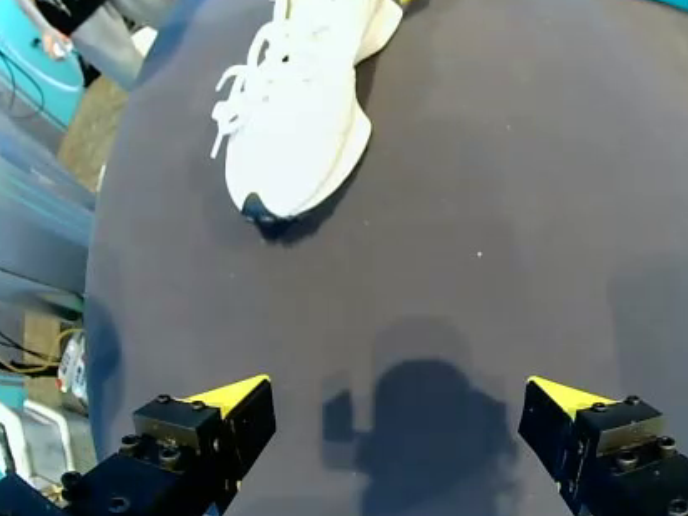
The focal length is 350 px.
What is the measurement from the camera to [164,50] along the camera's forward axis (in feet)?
1.323

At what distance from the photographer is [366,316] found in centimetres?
24.5

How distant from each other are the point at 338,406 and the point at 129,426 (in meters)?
0.218

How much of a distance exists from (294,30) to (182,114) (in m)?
0.178

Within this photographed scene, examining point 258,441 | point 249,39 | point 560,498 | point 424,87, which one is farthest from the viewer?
point 249,39

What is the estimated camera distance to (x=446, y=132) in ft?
0.884

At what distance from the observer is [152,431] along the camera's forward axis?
0.242 ft

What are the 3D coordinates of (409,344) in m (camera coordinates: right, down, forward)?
(0.044, 0.060, 0.234)

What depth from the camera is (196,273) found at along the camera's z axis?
0.286 metres

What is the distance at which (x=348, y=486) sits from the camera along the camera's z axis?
8.52 inches

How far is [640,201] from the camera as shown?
21.6cm

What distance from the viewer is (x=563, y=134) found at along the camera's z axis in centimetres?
24.7

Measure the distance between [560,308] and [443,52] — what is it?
26.1 centimetres

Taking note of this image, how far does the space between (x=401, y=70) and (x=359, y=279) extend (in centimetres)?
20.2

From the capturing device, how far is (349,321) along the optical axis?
24.7cm

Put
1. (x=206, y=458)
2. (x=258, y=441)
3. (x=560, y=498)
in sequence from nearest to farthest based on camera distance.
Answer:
(x=206, y=458)
(x=258, y=441)
(x=560, y=498)

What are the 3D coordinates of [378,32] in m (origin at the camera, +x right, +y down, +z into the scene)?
(0.026, -0.221, 0.294)

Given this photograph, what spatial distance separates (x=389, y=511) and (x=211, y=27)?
0.579 metres

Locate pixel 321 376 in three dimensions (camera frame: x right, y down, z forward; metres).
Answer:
(-0.018, 0.084, 0.242)

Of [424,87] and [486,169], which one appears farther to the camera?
[424,87]

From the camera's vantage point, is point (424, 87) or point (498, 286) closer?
point (498, 286)

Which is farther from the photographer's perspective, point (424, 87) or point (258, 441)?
point (424, 87)

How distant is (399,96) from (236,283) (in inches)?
8.39
